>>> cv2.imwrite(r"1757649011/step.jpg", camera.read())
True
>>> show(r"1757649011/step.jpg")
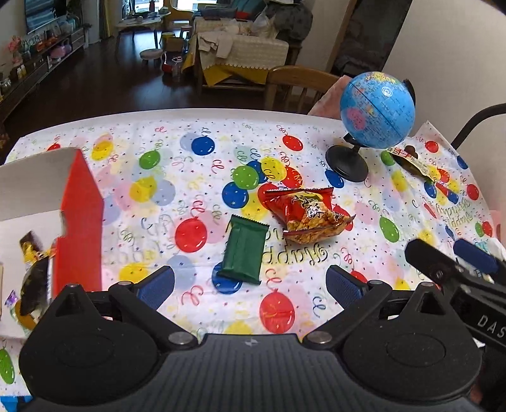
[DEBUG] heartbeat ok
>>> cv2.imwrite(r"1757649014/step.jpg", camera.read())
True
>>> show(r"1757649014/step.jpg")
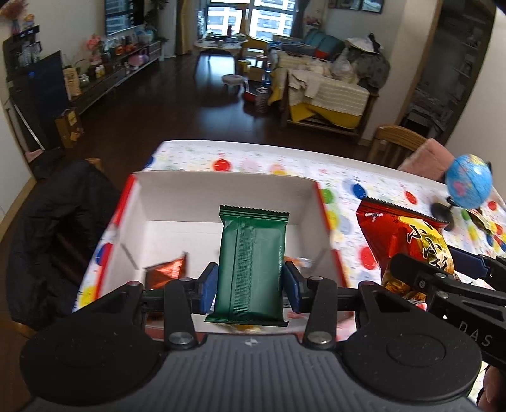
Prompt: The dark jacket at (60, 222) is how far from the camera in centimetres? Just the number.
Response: 38.4

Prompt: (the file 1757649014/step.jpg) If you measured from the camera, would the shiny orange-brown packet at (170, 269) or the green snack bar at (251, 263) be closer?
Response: green snack bar

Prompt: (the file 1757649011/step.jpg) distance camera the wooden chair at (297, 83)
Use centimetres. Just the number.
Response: 71.1

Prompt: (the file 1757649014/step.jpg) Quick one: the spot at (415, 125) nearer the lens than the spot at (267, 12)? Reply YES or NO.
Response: YES.

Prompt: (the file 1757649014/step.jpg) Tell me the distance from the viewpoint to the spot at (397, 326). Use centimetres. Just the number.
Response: 5.7

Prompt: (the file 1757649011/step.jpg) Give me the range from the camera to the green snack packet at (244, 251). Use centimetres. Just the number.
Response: 29.3

